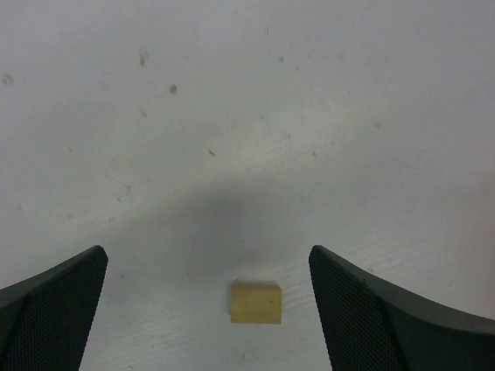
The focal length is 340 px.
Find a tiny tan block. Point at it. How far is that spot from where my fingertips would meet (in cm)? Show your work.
Where the fingertips would meet: at (203, 269), depth ≈ 14.8 cm
Tiny tan block: at (254, 302), depth ≈ 21.2 cm
Ahead = object depth - fingertip depth = 21.2 - 14.8 = 6.4 cm
Right of the fingertips ≈ 2.8 cm
Down from the fingertips ≈ 3.1 cm
Total distance = sqrt(ahead^2 + right^2 + down^2) = sqrt(6.4^2 + 2.8^2 + 3.1^2) = 7.6 cm
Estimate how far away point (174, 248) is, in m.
0.22
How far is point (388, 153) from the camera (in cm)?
21.4
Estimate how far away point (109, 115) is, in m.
0.22
